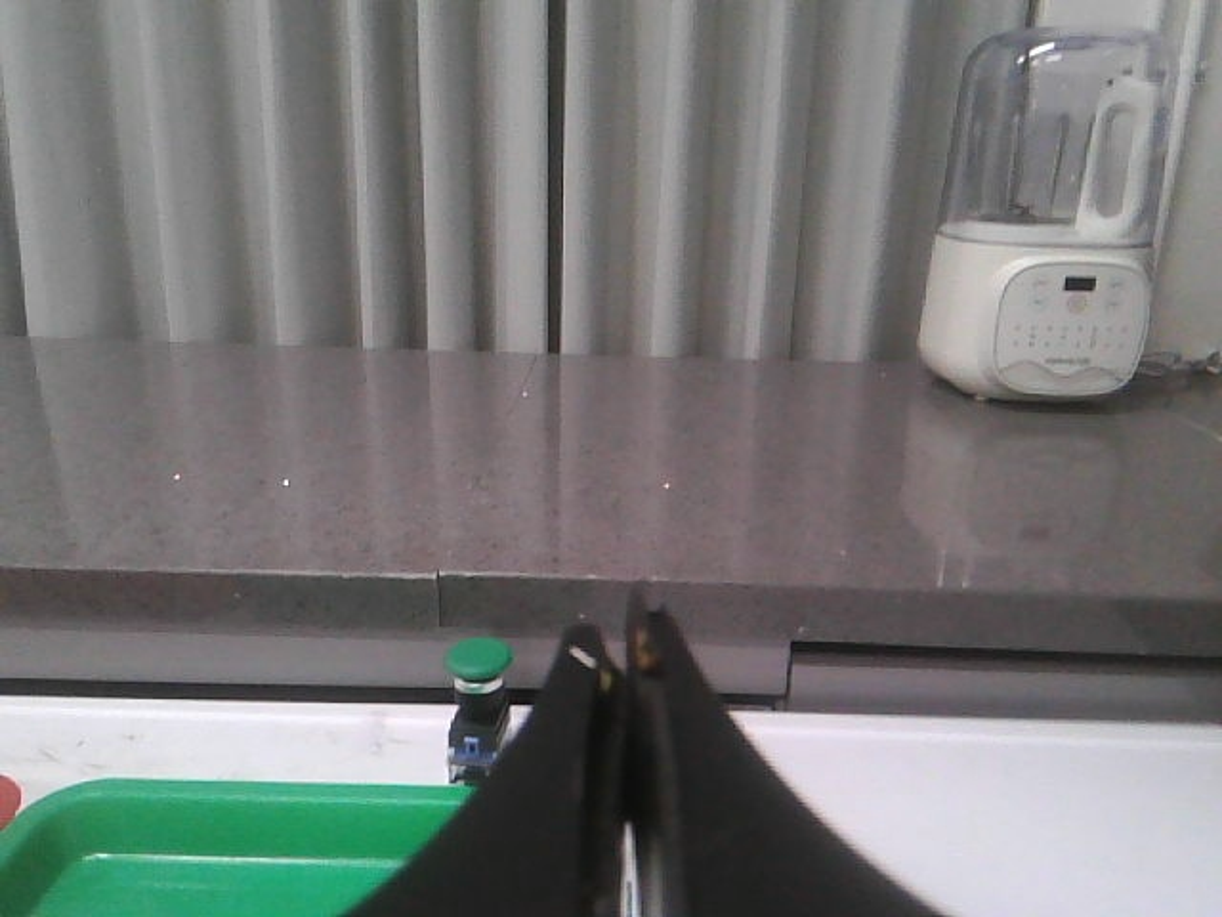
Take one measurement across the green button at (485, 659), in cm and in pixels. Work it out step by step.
Actual size ≈ 3.8 cm
Edge pixels: (445, 659), (512, 659)
Apparent size = 512 − 445 = 67 px
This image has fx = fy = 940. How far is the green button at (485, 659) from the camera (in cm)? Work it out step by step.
Distance = focal length × actual size ÷ apparent size = 940 × 3.8 ÷ 67 = 53.3 cm
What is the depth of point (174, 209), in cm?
114.3
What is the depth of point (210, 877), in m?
0.47
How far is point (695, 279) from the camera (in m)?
1.19
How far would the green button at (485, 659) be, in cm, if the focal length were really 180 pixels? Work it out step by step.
Distance = focal length × actual size ÷ apparent size = 180 × 3.8 ÷ 67 = 10.2 cm
